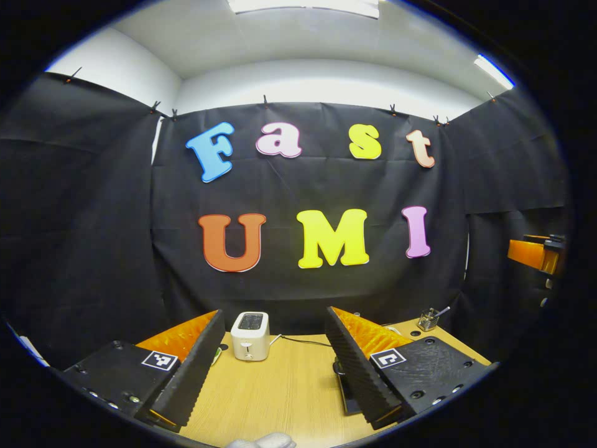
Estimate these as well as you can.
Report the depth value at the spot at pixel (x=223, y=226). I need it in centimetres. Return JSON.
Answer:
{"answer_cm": 69.5}
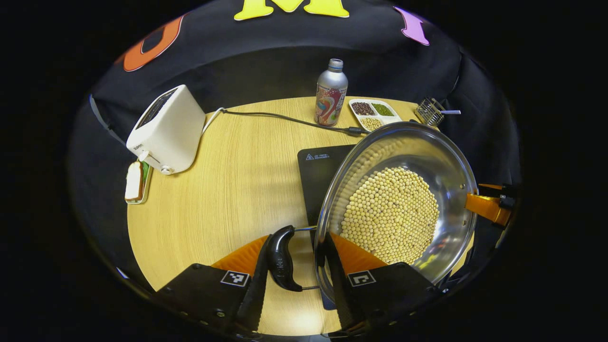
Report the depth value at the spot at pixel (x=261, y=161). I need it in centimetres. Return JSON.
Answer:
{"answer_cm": 25.5}
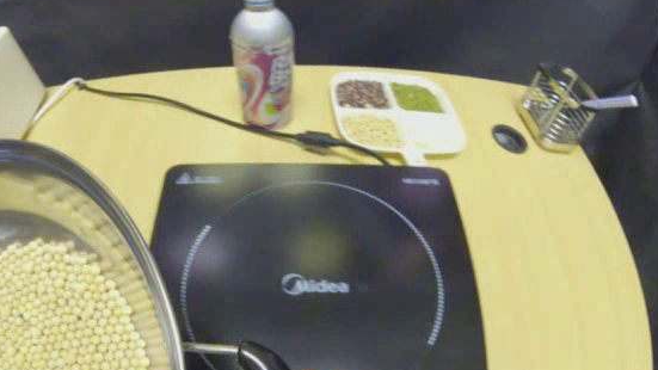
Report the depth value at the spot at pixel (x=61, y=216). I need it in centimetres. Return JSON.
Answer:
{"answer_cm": 16.7}
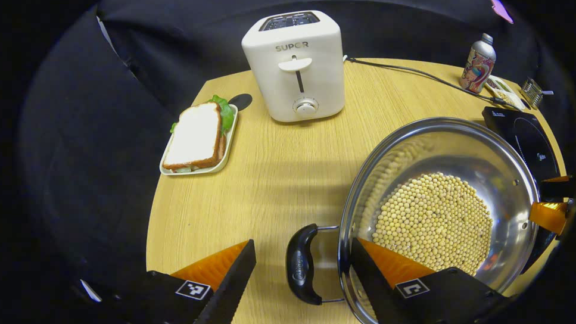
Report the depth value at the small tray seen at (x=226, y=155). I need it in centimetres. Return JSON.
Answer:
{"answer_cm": 26.7}
